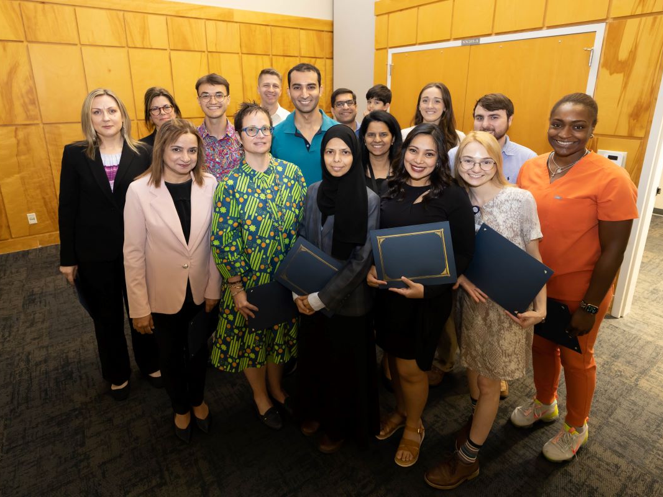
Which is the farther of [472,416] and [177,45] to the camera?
[177,45]

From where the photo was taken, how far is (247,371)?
7.73ft

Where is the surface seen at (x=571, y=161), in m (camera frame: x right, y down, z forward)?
(1.10, -0.39, 1.80)

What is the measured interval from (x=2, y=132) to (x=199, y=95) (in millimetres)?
3309

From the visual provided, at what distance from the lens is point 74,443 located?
7.59 feet

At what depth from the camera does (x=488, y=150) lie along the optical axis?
1665mm

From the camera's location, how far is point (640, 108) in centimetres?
306

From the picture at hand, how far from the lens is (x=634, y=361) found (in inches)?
116

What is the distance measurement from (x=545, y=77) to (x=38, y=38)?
553 cm

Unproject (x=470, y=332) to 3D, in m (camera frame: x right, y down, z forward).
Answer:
(0.67, 0.40, 1.91)

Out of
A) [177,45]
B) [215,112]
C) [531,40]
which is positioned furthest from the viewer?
[177,45]

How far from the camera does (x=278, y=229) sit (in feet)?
6.46

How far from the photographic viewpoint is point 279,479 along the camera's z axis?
6.74 ft

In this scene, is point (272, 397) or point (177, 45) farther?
point (177, 45)

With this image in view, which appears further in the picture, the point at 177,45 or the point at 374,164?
the point at 177,45

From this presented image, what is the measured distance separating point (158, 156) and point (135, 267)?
55cm

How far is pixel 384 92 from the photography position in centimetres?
335

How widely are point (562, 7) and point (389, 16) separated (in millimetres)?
2468

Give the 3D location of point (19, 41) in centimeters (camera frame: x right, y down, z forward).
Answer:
(-352, -234, 468)

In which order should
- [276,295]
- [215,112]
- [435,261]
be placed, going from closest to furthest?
[435,261] → [276,295] → [215,112]

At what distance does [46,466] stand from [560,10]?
494 centimetres

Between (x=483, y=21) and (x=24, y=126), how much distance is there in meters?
5.35

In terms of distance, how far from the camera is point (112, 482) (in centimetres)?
206
